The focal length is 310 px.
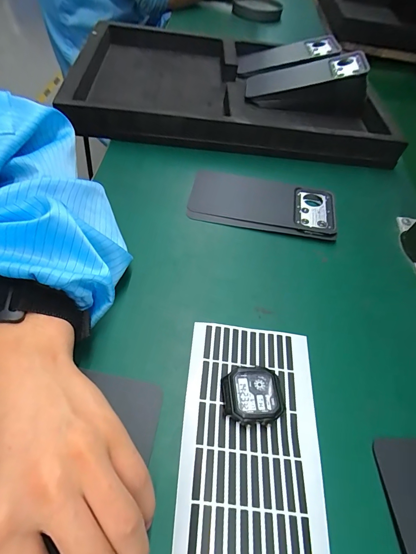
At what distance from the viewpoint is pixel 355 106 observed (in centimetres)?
47.3

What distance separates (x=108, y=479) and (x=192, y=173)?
1.125ft

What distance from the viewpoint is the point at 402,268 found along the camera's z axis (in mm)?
326

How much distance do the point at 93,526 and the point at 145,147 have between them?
15.74 inches

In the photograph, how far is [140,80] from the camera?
51.9 cm

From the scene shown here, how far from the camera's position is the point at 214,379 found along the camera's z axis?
227mm

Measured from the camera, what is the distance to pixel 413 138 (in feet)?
2.599

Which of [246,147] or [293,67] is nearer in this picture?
[246,147]

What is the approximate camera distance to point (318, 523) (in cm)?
17.2

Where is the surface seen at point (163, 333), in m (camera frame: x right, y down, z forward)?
(-0.037, 0.048, 0.247)

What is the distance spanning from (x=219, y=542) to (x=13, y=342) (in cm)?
16.3

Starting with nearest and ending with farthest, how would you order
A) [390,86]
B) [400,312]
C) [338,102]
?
1. [400,312]
2. [338,102]
3. [390,86]

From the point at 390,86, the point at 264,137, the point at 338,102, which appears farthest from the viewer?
the point at 390,86

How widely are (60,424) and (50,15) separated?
1007 mm

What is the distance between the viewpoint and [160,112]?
397mm

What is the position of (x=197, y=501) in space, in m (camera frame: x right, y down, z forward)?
(-0.006, 0.135, 0.170)

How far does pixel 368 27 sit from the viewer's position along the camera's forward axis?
0.604 meters

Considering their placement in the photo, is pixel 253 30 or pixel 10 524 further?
pixel 253 30

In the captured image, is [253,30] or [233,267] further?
[253,30]

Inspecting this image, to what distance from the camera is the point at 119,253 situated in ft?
0.813

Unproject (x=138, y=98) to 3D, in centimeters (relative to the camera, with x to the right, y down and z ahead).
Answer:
(-10.6, -26.3, 50.0)

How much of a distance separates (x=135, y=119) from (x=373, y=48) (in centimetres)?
52.3

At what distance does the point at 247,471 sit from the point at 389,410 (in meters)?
0.126
